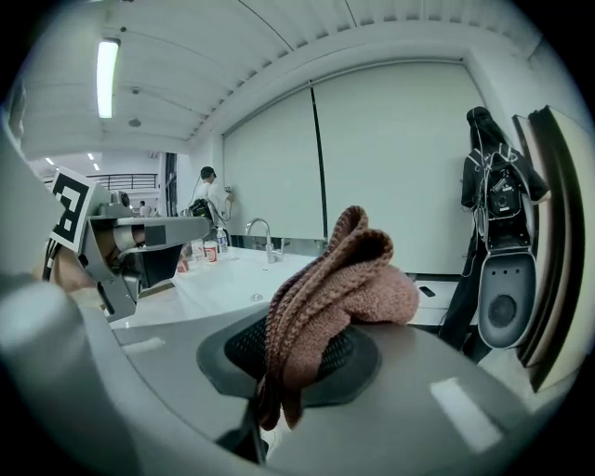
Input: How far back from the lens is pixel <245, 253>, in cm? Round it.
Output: Close to 97 centimeters.
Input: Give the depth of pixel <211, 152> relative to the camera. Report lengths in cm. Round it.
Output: About 192 centimeters.
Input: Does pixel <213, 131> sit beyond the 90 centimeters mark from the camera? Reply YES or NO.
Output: YES
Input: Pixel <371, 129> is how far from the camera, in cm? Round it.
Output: Somewhere near 94 centimeters.
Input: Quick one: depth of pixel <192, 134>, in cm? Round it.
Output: I'd estimate 210 centimeters.
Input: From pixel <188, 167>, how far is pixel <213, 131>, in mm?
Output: My estimate is 1256 millimeters.
